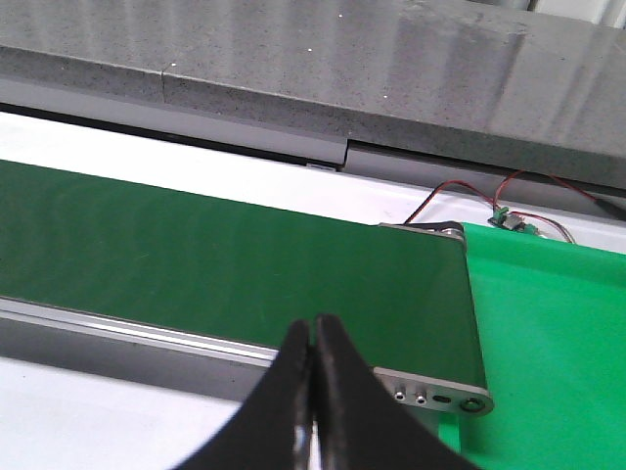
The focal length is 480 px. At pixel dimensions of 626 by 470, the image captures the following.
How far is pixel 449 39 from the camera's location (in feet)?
2.591

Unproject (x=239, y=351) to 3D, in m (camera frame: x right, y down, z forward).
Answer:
(-0.046, 0.084, 0.317)

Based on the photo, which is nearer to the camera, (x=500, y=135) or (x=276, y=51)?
(x=500, y=135)

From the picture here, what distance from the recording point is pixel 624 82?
0.732m

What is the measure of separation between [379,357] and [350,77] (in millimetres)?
402

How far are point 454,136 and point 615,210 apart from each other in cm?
23.0

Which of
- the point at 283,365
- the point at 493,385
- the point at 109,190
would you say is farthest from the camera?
the point at 109,190

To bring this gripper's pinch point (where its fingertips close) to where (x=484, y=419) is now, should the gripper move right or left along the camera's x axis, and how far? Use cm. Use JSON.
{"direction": "right", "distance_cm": 12.8}

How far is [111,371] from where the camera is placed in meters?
0.357

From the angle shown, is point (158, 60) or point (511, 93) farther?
point (511, 93)

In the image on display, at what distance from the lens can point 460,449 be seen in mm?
315

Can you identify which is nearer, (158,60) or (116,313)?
(116,313)

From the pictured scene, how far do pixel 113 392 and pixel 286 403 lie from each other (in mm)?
321

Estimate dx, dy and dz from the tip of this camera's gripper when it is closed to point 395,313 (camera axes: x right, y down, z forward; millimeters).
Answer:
(59, 33, 233)

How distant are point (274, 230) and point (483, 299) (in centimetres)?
21.4

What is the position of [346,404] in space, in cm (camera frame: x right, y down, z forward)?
(0.6, 2.8, 7.6)

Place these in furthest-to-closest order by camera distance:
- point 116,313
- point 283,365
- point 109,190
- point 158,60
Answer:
1. point 158,60
2. point 109,190
3. point 116,313
4. point 283,365

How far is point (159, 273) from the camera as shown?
353mm

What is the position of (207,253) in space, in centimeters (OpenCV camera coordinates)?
(-7.9, 2.3, 37.5)

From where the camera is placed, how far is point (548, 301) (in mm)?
469

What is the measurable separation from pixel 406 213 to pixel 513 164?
0.134 meters

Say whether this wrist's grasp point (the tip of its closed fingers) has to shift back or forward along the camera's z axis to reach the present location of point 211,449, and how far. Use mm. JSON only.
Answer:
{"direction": "back", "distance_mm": 52}

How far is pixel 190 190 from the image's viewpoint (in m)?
0.542

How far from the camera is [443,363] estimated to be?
0.320 m

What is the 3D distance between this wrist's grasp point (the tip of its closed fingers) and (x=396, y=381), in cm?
21.1

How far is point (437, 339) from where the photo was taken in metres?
0.335

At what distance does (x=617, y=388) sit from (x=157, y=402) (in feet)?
1.195
